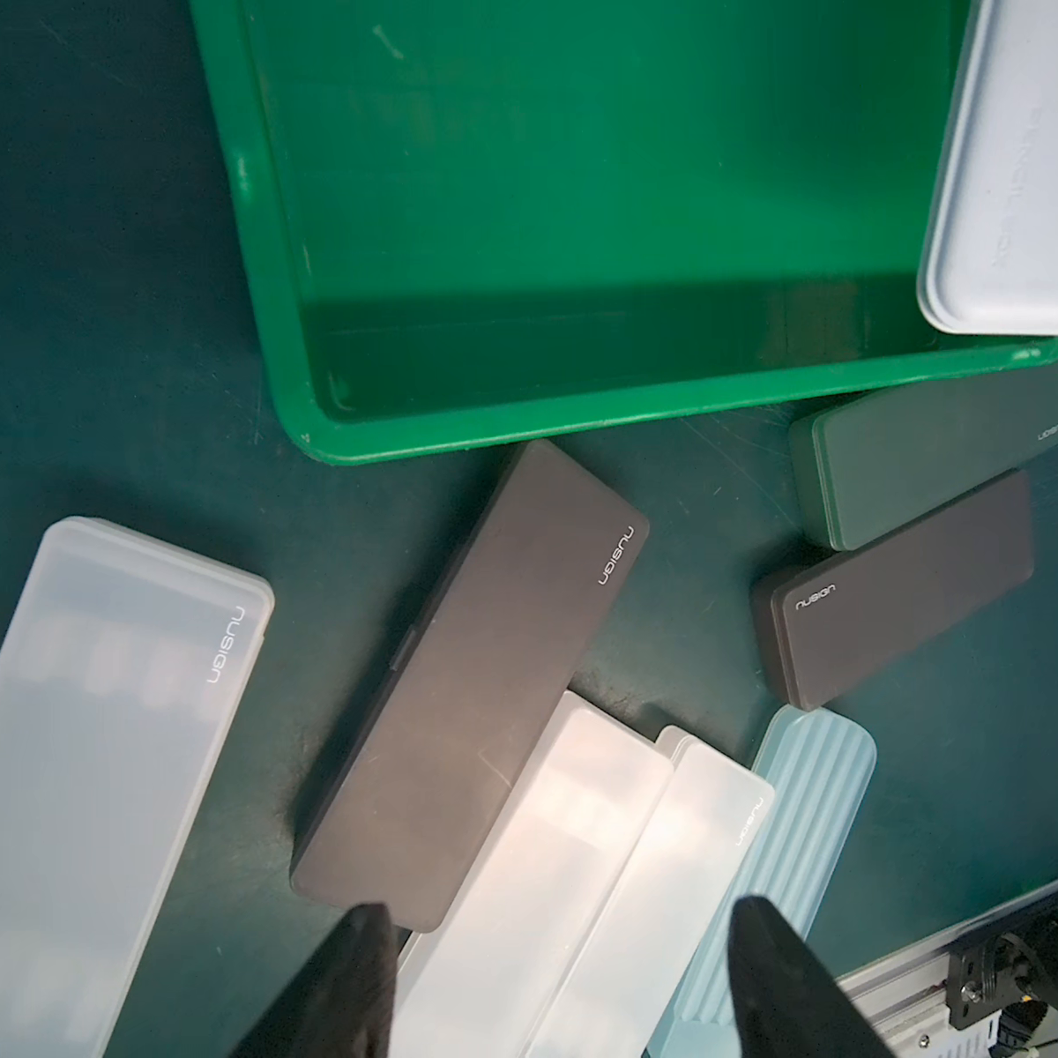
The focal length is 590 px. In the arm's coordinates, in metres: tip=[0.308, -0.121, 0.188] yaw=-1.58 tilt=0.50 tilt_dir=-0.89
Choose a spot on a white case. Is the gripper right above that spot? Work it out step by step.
White case: at (67, 802)
Going straight down, the gripper lands at: (415, 621)
Offset right in the picture ≈ -0.118 m
Offset up in the picture ≈ -0.045 m
Picture right, in the arm's axes = (cos(yaw), sin(yaw)) = (cos(-1.58), sin(-1.58)) = (-0.009, -1.000)
Picture up, in the arm's axes = (-sin(yaw), cos(yaw)) = (1.000, -0.009)
Move = offset right × picture right + offset up × picture up = -0.118 × (-0.009, -1.000) + (-0.045) × (1.000, -0.009) = (-0.044, 0.118) m
Goal = tip + move = (0.308, -0.121) + (-0.044, 0.118) = (0.264, -0.003) m
Distance to move = √((-0.044)² + 0.118²) = 0.126 m
Lined up (within 0.02 m)? 0.126 ≥ 0.02, so no
